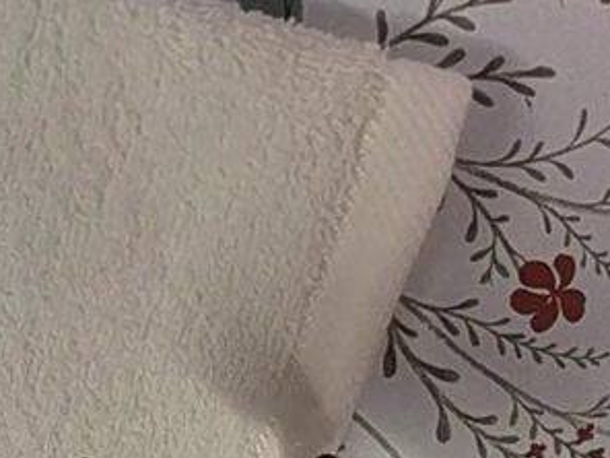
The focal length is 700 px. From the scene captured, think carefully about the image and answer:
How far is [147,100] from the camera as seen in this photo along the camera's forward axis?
108 millimetres

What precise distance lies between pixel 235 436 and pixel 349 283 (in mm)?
35

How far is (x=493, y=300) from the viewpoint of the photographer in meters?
0.122

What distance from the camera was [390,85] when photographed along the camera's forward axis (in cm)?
10.8

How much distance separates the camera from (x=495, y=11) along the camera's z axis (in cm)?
11.0

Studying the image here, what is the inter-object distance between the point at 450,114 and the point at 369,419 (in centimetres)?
5.7

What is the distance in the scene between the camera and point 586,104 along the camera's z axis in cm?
11.4

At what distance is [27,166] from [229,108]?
0.036 metres

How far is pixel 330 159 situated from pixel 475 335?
42 mm

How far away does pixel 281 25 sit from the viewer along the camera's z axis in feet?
0.353

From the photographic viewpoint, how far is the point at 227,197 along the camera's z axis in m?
0.112

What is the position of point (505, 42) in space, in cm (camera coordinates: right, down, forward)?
(3.4, -3.0, 11.1)

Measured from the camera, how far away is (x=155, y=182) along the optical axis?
4.37 inches

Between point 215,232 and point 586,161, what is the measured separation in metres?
0.065

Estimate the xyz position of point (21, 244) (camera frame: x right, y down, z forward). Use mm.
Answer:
(-48, 3, 114)

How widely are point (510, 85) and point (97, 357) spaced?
0.278 ft

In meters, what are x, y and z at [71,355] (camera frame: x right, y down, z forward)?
(-0.041, 0.023, 0.120)

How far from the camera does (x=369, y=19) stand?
0.362 feet
